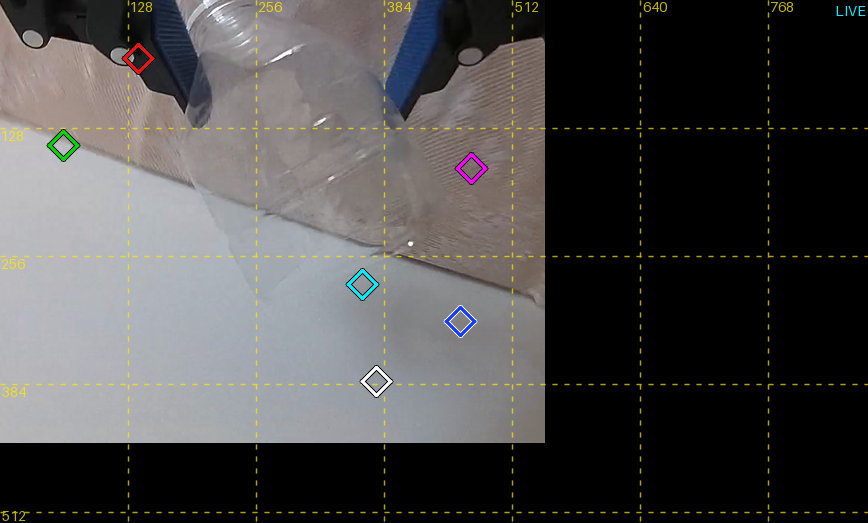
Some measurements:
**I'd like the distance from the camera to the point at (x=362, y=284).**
19.5 centimeters.

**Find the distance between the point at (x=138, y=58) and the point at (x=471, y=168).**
17.3 centimeters.

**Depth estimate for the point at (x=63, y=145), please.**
21.1 centimeters.

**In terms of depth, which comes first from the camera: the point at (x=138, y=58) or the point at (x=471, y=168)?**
The point at (x=138, y=58).

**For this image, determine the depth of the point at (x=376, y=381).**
15.1 centimeters.

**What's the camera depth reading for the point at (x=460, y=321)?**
18.9 centimeters.

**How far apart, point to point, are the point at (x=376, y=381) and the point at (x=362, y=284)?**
6.3 centimeters.

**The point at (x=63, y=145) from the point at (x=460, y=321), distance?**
31.4 centimeters.

